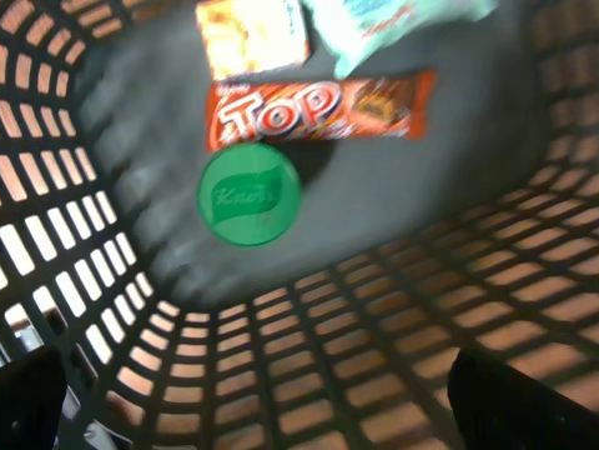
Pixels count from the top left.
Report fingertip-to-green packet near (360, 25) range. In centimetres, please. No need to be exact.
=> ~27 cm.
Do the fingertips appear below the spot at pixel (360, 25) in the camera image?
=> Yes.
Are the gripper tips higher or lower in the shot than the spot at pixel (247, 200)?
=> Lower.
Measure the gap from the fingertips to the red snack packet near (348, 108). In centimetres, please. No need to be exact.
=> ~26 cm.
